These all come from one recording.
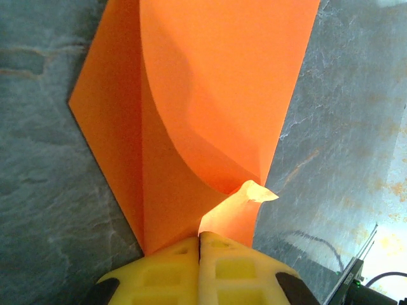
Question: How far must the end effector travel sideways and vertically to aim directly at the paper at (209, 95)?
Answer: 0.1 inches right and 2.1 inches up should do it.

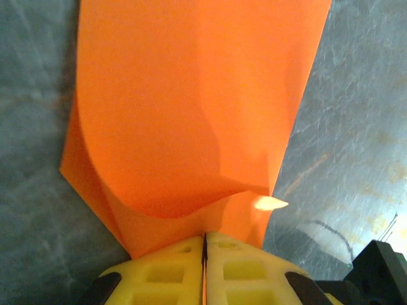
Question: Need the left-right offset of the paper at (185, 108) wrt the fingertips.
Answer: Something like 0.2 inches left.

